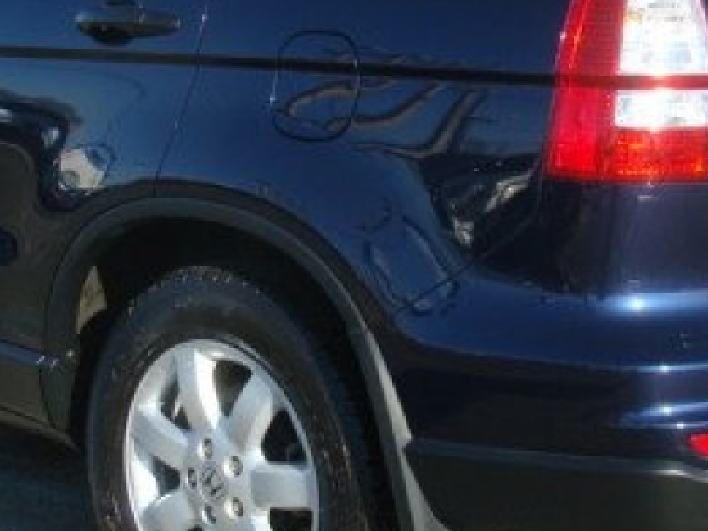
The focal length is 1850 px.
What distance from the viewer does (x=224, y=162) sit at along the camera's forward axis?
350cm

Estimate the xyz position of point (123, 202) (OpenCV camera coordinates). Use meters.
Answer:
(-0.47, -0.13, 3.71)

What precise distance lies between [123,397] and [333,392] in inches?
23.2

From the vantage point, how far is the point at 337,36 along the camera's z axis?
338cm

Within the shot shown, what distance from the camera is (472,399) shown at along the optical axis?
126 inches

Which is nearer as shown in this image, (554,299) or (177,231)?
(554,299)

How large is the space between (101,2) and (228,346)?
2.56ft

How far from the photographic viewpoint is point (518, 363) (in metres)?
3.15

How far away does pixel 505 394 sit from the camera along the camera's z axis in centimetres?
317

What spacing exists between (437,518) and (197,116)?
89 centimetres

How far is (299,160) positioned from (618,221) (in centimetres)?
63

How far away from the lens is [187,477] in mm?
3749

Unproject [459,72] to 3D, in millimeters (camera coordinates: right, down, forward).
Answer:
(183, -337, 3206)

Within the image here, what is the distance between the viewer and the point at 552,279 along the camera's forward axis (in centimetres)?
312

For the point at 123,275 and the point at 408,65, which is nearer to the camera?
the point at 408,65

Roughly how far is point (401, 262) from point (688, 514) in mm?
648

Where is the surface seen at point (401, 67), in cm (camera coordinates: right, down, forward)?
(8, -35, 327)

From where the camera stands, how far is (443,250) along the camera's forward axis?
3223 mm

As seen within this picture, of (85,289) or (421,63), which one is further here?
(85,289)

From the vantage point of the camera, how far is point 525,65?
314 centimetres

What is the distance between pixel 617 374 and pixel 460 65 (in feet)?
1.95
